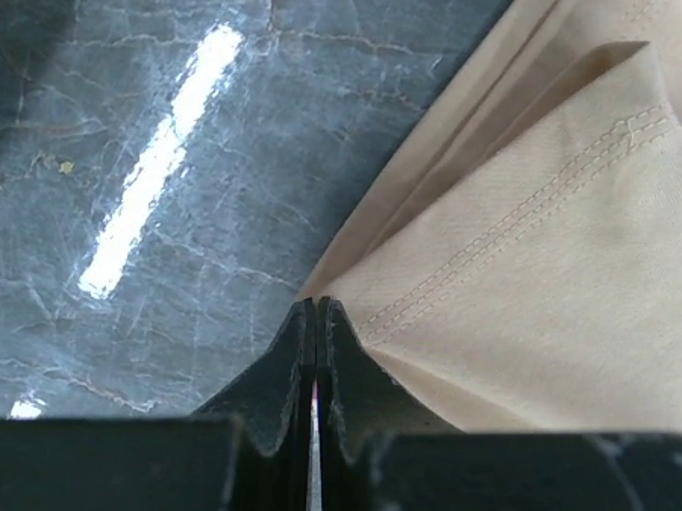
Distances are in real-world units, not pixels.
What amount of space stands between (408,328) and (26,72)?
126 mm

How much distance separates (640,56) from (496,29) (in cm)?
3.9

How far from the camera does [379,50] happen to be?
6.09 inches

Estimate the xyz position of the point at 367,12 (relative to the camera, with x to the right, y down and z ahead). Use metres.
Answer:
(0.007, -0.063, 0.152)

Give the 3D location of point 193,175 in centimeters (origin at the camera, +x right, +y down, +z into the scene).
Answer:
(-4.1, -2.2, 16.3)

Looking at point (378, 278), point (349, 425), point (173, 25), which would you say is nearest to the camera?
point (349, 425)

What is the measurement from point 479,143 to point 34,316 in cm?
13.9

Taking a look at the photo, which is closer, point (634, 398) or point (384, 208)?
point (384, 208)

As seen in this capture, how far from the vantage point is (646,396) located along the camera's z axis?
18.8cm

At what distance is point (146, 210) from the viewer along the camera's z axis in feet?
0.544

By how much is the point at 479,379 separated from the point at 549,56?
0.311 feet

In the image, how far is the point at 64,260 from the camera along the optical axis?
0.556ft

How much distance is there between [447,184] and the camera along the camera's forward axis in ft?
0.542

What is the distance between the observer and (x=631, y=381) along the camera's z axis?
18.6cm

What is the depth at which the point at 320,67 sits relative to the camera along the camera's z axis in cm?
15.5

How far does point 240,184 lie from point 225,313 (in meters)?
0.040

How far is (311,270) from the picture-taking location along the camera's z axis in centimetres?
17.4

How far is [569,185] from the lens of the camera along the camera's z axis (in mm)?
165

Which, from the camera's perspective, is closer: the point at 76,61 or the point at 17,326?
the point at 76,61

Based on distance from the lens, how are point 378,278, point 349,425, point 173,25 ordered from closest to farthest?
1. point 349,425
2. point 173,25
3. point 378,278

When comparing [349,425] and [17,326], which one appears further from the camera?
[17,326]

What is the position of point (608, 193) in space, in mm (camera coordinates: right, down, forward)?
(74, -17, 166)
